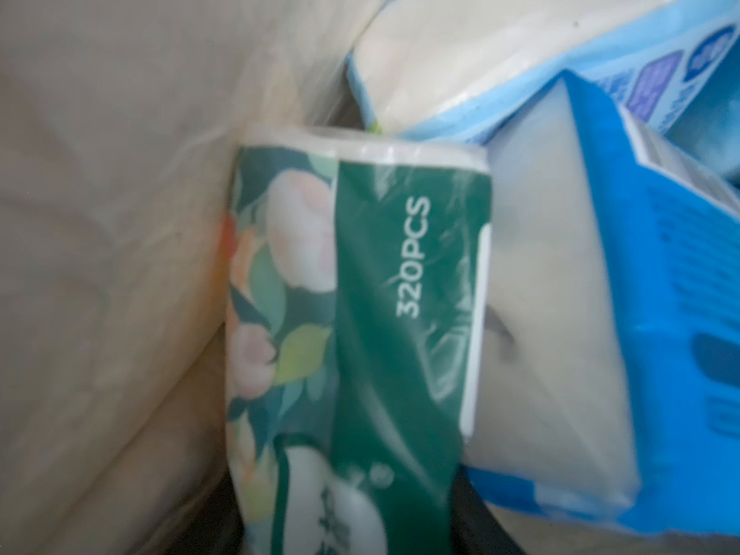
> If I widen the canvas only on the side opposite where the pale blue pack located at x=653, y=60 lies relative to the gripper, do I extend the right or left edge?
(1) left (2) right
(1)
> If each object's y is its pixel distance from the top edge of the image, which is farther from zero, the blue-and-white pack located at x=693, y=251 or the pale blue pack located at x=653, y=60?
(1) the pale blue pack (2) the blue-and-white pack
(2)
